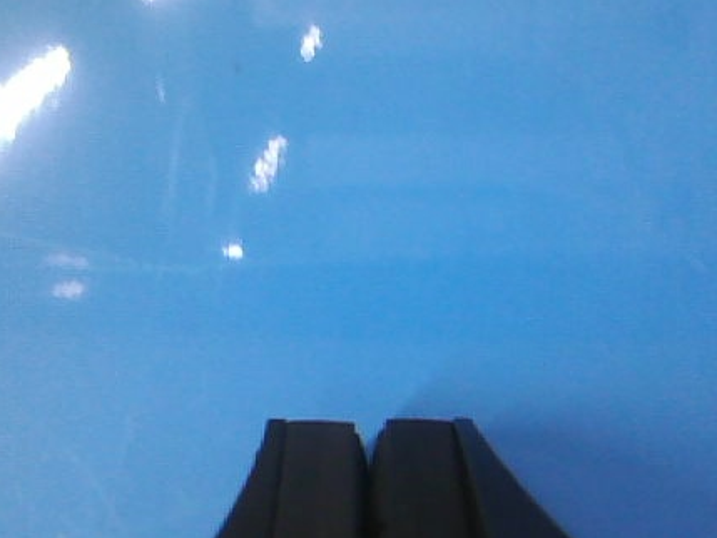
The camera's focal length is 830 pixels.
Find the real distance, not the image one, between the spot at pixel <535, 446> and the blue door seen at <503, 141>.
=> Approximately 5.0 cm.
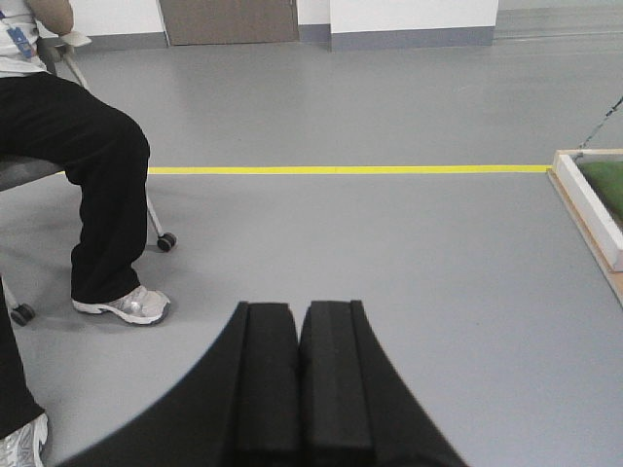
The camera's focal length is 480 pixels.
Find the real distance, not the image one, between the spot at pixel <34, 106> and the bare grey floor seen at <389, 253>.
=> Approximately 102.0 cm.
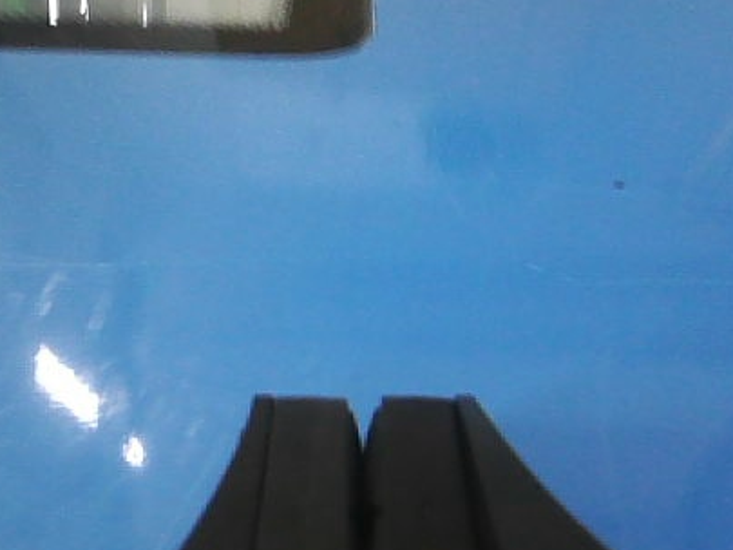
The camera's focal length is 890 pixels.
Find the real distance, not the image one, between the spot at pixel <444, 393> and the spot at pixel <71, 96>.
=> Approximately 15.5 cm.
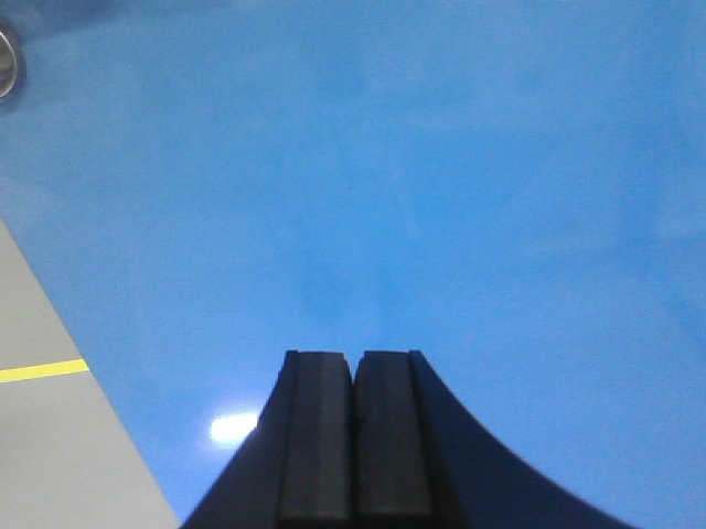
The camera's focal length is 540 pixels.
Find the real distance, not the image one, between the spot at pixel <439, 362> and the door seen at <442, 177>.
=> Approximately 15.4 cm.
